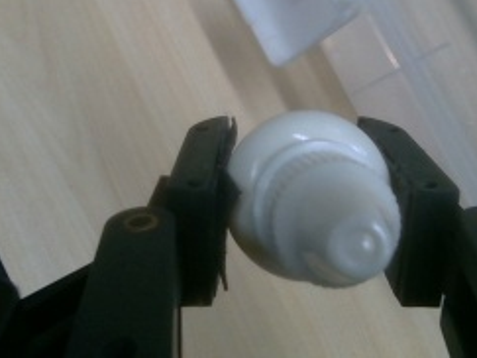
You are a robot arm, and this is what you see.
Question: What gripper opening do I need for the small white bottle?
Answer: 2.8 cm.

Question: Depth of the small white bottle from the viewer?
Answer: 6.8 cm.

